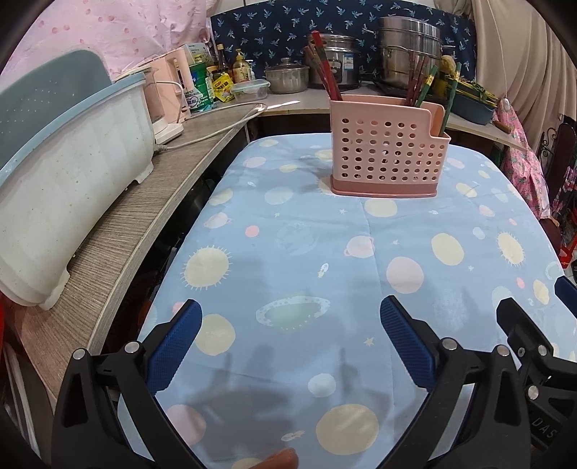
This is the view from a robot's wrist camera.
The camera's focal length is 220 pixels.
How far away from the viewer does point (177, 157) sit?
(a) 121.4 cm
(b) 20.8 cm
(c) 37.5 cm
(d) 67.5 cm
(c) 37.5 cm
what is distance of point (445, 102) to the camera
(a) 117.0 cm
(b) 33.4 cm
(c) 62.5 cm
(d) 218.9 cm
(c) 62.5 cm
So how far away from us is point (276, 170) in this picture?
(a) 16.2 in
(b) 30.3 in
(a) 16.2 in
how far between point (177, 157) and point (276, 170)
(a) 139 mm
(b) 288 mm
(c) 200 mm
(c) 200 mm
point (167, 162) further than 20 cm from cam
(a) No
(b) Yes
(b) Yes
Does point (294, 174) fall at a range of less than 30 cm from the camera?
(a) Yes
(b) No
(b) No
